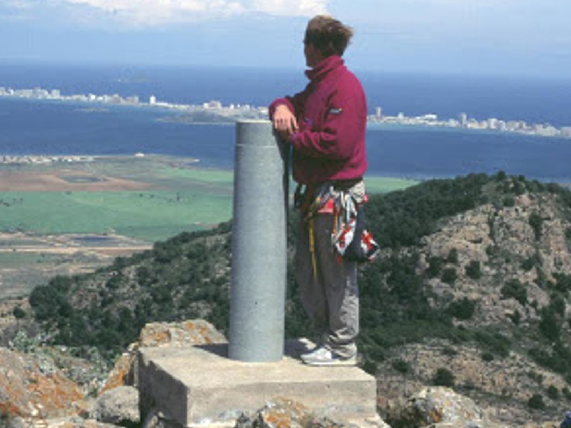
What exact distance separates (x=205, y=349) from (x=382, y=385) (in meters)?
11.4

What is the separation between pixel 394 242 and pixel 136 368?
63.8ft

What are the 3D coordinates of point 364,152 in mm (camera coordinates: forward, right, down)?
(8661, 579, -451)

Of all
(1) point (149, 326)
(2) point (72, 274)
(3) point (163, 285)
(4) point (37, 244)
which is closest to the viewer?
(1) point (149, 326)

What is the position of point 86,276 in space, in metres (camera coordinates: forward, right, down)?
(35.92, -6.08, 1.90)

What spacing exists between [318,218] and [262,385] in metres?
1.29

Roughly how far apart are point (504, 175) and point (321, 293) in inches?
968

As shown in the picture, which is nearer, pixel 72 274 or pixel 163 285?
pixel 163 285

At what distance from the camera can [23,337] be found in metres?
20.2

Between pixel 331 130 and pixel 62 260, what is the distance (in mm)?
56944

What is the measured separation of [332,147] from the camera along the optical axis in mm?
8492

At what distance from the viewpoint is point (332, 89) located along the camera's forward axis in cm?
852

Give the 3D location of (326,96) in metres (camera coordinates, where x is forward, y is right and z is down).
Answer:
(8.55, 0.30, -0.85)

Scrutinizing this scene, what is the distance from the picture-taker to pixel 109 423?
32.0 feet

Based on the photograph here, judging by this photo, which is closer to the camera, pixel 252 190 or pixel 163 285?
pixel 252 190

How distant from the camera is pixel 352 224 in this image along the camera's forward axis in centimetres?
863

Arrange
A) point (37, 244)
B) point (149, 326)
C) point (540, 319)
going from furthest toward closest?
point (37, 244) → point (540, 319) → point (149, 326)

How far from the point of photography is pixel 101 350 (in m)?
23.4

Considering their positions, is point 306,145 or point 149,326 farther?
point 149,326

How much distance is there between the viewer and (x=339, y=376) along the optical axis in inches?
342

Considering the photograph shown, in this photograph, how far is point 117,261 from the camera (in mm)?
37446

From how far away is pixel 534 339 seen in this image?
2527cm

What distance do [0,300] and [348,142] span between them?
28.0 metres
